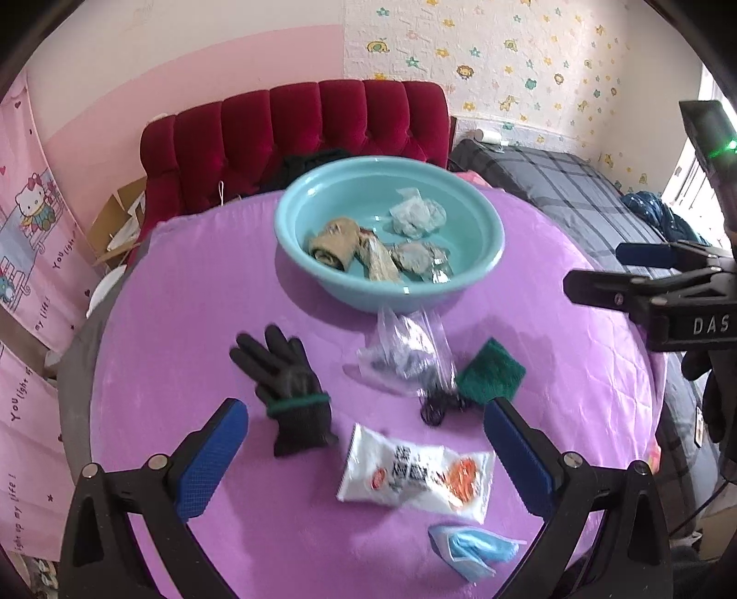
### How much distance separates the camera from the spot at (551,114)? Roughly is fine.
43 in.

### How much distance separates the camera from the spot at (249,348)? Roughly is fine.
11 in.

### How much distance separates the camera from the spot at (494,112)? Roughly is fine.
42 in.

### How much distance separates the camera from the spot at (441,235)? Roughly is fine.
16 in.

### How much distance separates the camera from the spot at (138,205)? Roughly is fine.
29 in.

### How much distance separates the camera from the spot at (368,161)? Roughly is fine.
15 in.

